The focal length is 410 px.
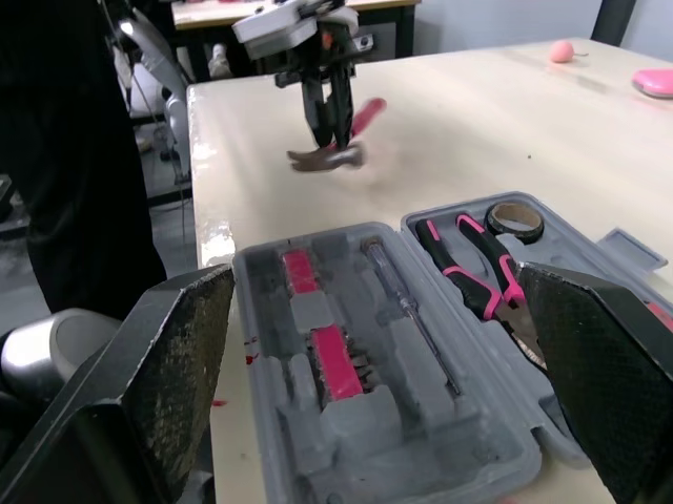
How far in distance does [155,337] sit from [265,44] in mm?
286

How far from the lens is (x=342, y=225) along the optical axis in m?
0.35

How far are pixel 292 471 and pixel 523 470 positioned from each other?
0.332 ft

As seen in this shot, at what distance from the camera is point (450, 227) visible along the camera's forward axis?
312 millimetres

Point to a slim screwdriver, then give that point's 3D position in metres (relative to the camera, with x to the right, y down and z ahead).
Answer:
(405,305), at (0.041, 0.033, 0.258)

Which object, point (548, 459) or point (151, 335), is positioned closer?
point (151, 335)

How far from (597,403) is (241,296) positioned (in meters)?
0.23

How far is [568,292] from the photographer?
0.08 m

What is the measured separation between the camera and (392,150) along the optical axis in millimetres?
448

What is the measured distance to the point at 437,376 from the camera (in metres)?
0.22

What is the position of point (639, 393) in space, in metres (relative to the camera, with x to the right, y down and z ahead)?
(0.045, 0.021, 0.062)

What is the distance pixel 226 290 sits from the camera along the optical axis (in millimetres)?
97

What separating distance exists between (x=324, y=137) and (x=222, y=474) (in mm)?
285

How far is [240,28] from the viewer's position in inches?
11.59

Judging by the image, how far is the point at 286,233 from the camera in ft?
1.14

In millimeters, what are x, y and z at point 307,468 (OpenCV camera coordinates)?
(-15, 101, 190)

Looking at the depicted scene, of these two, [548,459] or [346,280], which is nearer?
[548,459]

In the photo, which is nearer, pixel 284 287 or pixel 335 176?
pixel 284 287
